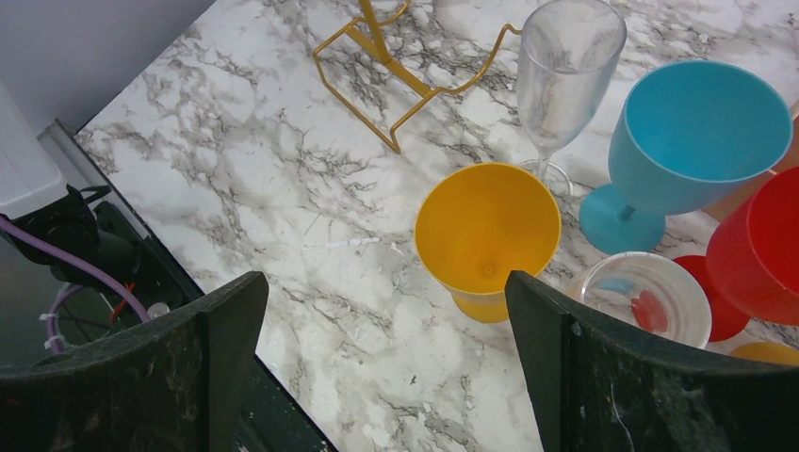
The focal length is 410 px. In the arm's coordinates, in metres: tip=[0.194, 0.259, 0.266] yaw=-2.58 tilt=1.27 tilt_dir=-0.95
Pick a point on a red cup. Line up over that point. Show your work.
Red cup: pixel (753, 270)
Spot straight below the gripper: (452, 350)
Error right in the picture ≈ 0.173 m
Error up in the picture ≈ 0.019 m
Picture right, in the arm's axes = (cos(yaw), sin(yaw)) = (cos(-2.58), sin(-2.58)) = (-0.846, -0.533)
Picture up, in the arm's axes = (-sin(yaw), cos(yaw)) = (0.533, -0.846)
Move = error right * picture right + error up * picture up = 0.173 * (-0.846, -0.533) + 0.019 * (0.533, -0.846) = (-0.136, -0.108) m
New position = tip + move = (0.194, 0.259) + (-0.136, -0.108) = (0.058, 0.151) m
Length of the move = sqrt((-0.136)^2 + (-0.108)^2) = 0.174 m
Lined up to begin with (within 0.02 m)? 0.174 >= 0.02, so no
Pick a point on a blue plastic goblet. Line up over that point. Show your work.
Blue plastic goblet: pixel (703, 134)
Spot straight below the gripper: (452, 350)
Error right in the picture ≈ 0.190 m
Error up in the picture ≈ 0.123 m
Picture right, in the arm's axes = (cos(yaw), sin(yaw)) = (cos(-2.58), sin(-2.58)) = (-0.846, -0.533)
Picture up, in the arm's axes = (-sin(yaw), cos(yaw)) = (0.533, -0.846)
Move = error right * picture right + error up * picture up = 0.190 * (-0.846, -0.533) + 0.123 * (0.533, -0.846) = (-0.095, -0.205) m
New position = tip + move = (0.194, 0.259) + (-0.095, -0.205) = (0.099, 0.054) m
Length of the move = sqrt((-0.095)^2 + (-0.205)^2) = 0.226 m
Lined up to begin with (within 0.02 m)? 0.226 >= 0.02, so no
